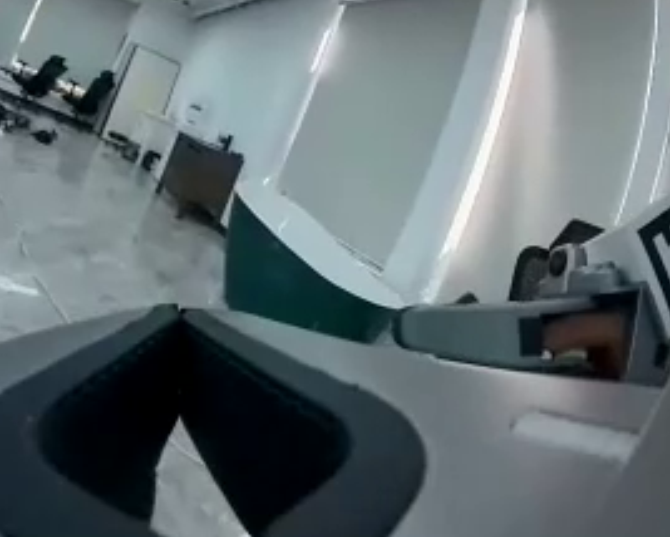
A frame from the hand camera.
What's the camera depth reading for the spot at <31, 149>?
(a) 8.9 feet
(b) 4.7 feet
(c) 2.5 feet
a
From where this photo was taken, how far away is the spot at <410, 166>?
(a) 8.5 feet
(b) 5.0 feet
a
Which is closest to the camera between the spot at <219, 219> and the spot at <365, 33>?
(a) the spot at <219, 219>
(b) the spot at <365, 33>
b
How far away from the viewer does the spot at <171, 191> sit?
(a) 6.1 feet
(b) 12.1 feet
b
From where this photo was taken, how far away is the spot at <417, 109>?
(a) 64.7 feet
(b) 8.4 feet
(c) 32.7 feet
(d) 16.6 feet
b
Depth of the spot at <139, 217> from the viewer?
(a) 16.4 feet
(b) 5.2 feet
(c) 9.2 feet
c
